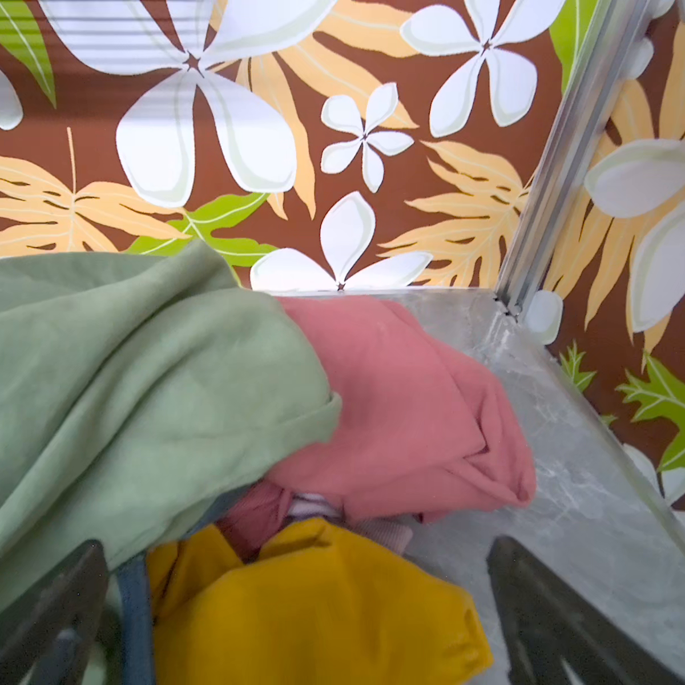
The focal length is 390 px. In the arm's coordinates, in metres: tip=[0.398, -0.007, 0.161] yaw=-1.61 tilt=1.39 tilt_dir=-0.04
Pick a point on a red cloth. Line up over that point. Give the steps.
Red cloth: at (427, 450)
Where the gripper would land: (292, 677)
Offset right in the image: about 0.085 m
Offset up in the image: about 0.105 m
Image right, in the arm's axes = (cos(yaw), sin(yaw)) = (cos(-1.61), sin(-1.61)) = (-0.039, -0.999)
Image up, in the arm's axes = (-sin(yaw), cos(yaw)) = (0.999, -0.039)
Move = offset right * image right + offset up * image up = 0.085 * (-0.039, -0.999) + 0.105 * (0.999, -0.039) = (0.102, -0.089) m
New position = tip + move = (0.398, -0.007) + (0.102, -0.089) = (0.500, -0.096) m
Length of the move = sqrt(0.102^2 + (-0.089)^2) = 0.135 m
Already lined up (within 0.02 m)? 0.135 >= 0.02, so no
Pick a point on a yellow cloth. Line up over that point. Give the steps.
Yellow cloth: at (332, 612)
Where the gripper would land: (292, 677)
Offset right in the image: about 0.017 m
Offset up in the image: about 0.023 m
Image right, in the arm's axes = (cos(yaw), sin(yaw)) = (cos(-1.61), sin(-1.61)) = (-0.039, -0.999)
Image up, in the arm's axes = (-sin(yaw), cos(yaw)) = (0.999, -0.039)
Move = offset right * image right + offset up * image up = 0.017 * (-0.039, -0.999) + 0.023 * (0.999, -0.039) = (0.022, -0.018) m
New position = tip + move = (0.398, -0.007) + (0.022, -0.018) = (0.420, -0.025) m
Length of the move = sqrt(0.022^2 + (-0.018)^2) = 0.028 m
Already lined up (within 0.02 m)? 0.028 >= 0.02, so no
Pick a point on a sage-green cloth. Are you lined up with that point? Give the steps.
Sage-green cloth: at (43, 403)
Where the gripper would land: (292, 677)
Offset right in the image: about -0.075 m
Offset up in the image: about 0.038 m
Image right, in the arm's axes = (cos(yaw), sin(yaw)) = (cos(-1.61), sin(-1.61)) = (-0.039, -0.999)
Image up, in the arm's axes = (-sin(yaw), cos(yaw)) = (0.999, -0.039)
Move = offset right * image right + offset up * image up = -0.075 * (-0.039, -0.999) + 0.038 * (0.999, -0.039) = (0.041, 0.073) m
New position = tip + move = (0.398, -0.007) + (0.041, 0.073) = (0.439, 0.066) m
Length of the move = sqrt(0.041^2 + 0.073^2) = 0.084 m
Lined up (within 0.02 m)? 0.084 >= 0.02, so no
